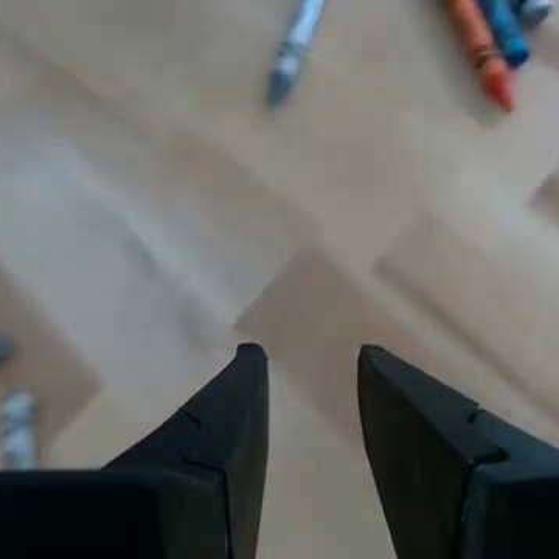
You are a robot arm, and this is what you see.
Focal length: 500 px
Prompt: In standard image coordinates, is the x value of the orange crayon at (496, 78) greater than half the image width?
Response: Yes

Prompt: To find the orange crayon in a copy of this photo flipped top-to-bottom, should you look on the left or right?
Response: Right

